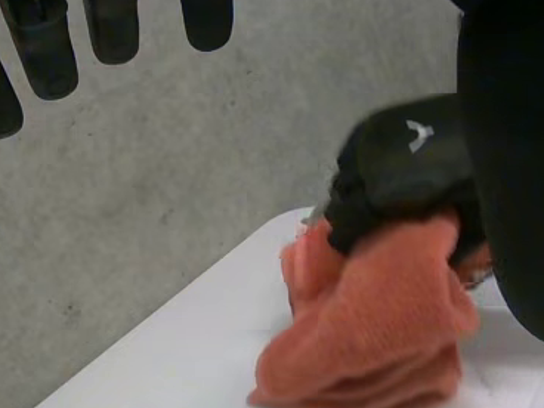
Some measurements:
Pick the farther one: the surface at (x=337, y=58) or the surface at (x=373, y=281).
the surface at (x=337, y=58)
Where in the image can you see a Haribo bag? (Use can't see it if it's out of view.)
can't see it
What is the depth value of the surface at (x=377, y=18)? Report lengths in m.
approx. 1.40 m
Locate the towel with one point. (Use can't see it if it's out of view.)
(x=371, y=339)
